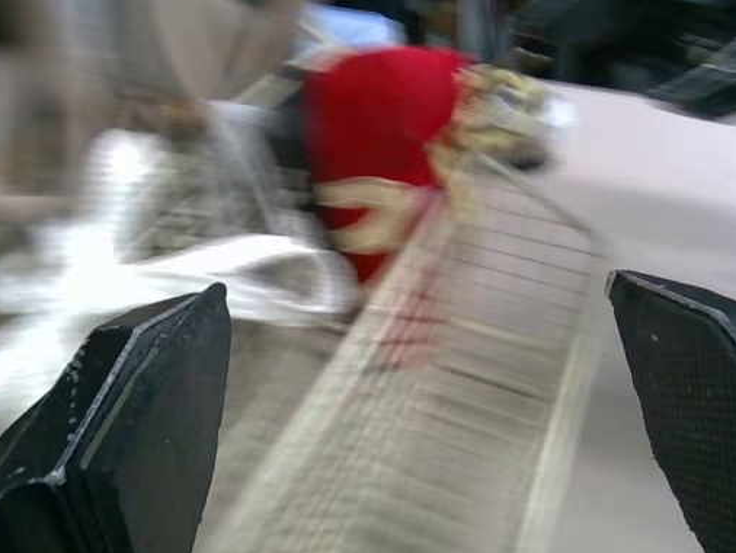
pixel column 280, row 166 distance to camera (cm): 20
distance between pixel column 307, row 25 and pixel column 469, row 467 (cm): 22
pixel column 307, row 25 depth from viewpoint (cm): 21
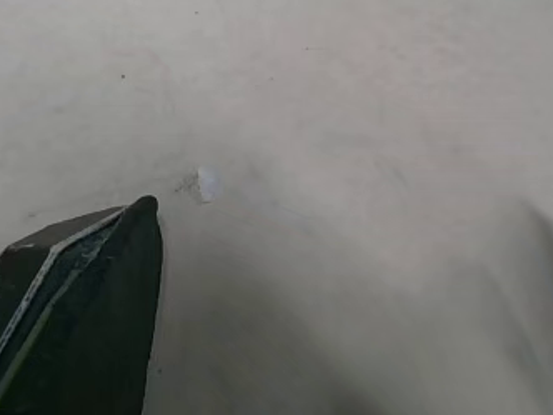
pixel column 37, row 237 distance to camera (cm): 8
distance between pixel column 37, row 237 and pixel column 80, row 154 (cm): 4
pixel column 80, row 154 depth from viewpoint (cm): 12
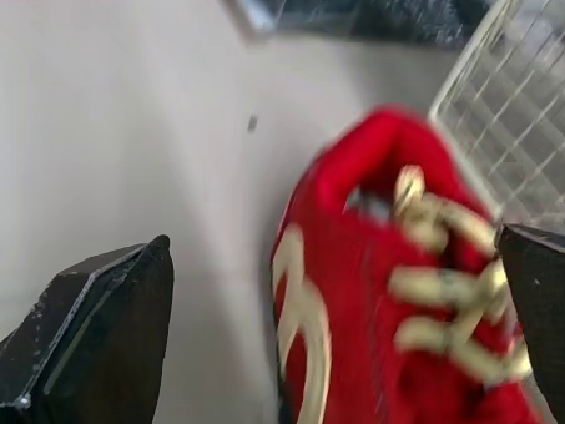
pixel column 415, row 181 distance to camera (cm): 16
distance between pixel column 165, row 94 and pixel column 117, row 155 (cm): 4
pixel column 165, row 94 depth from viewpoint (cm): 21
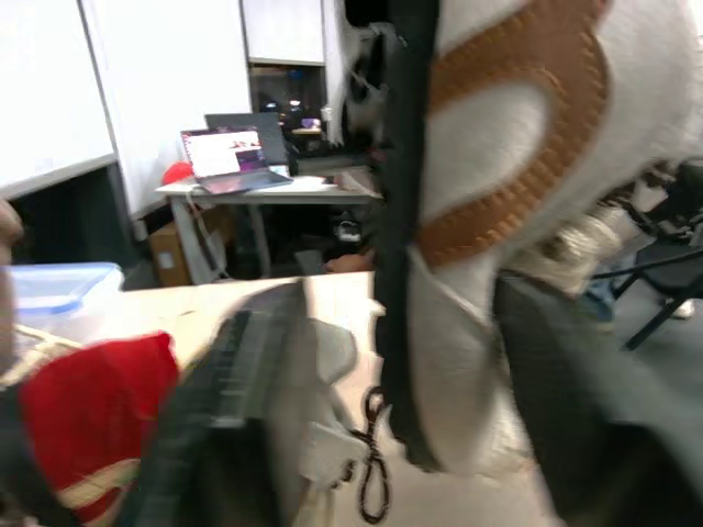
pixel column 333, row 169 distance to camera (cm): 16
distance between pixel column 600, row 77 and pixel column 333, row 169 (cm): 10
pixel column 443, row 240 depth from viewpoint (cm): 9
